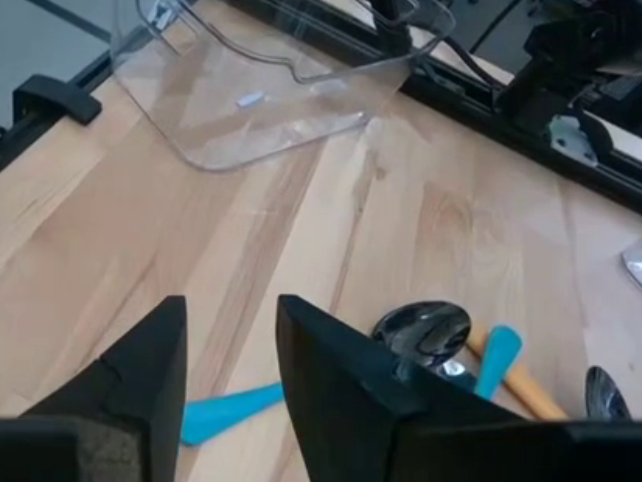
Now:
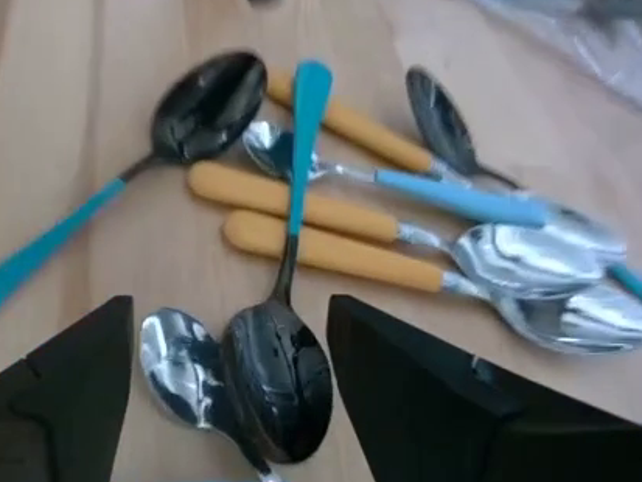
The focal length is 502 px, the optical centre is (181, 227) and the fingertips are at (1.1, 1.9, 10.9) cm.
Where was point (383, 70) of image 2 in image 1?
[567, 353]
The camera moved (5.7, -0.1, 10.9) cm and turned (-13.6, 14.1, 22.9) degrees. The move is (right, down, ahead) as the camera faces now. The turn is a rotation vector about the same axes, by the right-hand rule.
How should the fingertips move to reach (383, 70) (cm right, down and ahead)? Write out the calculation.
In image 1: (567, 353)
Lens distortion: small
Without the rotation = (567, 353) rotated by (13.6, -14.1, -22.9) degrees = (395, 110)
Parallax in y = 110 - 70 = 40 px
Pixels from centre = 110 - 227 = -117 px
Depth = (focal length * move down - pixels from centre * move ahead) / parallax = (502 * (-0.1) - (-117) * 10.9) / 40 = (-50.2 - (-1275.3)) / 40 = 1225.1 / 40 = 30.6 cm
Right of the camera = (x - centre x) * depth / focal length = (383 - 181) * 30.6 / 502 = 12.3 cm
Down from the camera = (y - centre y) * depth / focal length = (70 - 227) * 30.6 / 502 = -9.6 cm
Offset = (right, down, depth) - fingertips = (12.3, -9.6, 30.6) - (1.1, 1.9, 10.9) = (11.2, -11.5, 19.7) cm
Is that point where the fingertips would close? no
